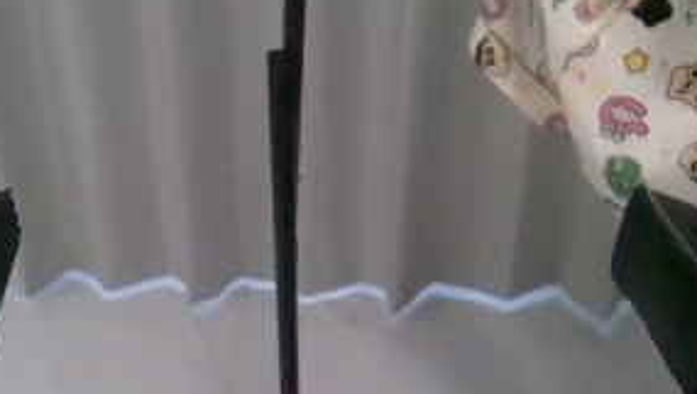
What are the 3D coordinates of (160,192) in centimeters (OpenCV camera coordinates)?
(-39.3, -0.8, 161.3)

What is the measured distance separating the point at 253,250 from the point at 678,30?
106.5 centimetres

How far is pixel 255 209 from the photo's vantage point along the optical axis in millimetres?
1643

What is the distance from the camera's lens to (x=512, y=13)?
91.7 centimetres

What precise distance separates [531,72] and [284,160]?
29.7 cm

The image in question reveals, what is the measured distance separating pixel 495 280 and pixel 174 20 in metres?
0.84

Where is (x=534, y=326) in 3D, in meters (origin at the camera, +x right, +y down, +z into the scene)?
(0.370, 0.266, 1.642)

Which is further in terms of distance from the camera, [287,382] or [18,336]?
[18,336]

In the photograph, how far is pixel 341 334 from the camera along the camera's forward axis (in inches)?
62.81

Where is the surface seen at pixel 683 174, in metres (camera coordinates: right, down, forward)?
(0.315, -0.019, 0.793)

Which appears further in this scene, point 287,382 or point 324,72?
point 324,72

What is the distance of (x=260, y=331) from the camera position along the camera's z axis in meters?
1.58

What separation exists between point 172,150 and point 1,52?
0.37 metres

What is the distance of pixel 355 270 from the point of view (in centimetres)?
172.0

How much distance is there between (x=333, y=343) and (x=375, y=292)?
0.637ft

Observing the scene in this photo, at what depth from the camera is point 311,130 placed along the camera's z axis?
1.54 m

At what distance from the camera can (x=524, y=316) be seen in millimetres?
1673

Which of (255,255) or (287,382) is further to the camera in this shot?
(255,255)

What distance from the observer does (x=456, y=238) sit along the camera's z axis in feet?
5.52

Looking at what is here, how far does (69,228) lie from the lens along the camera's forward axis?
65.07 inches

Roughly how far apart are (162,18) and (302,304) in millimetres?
653
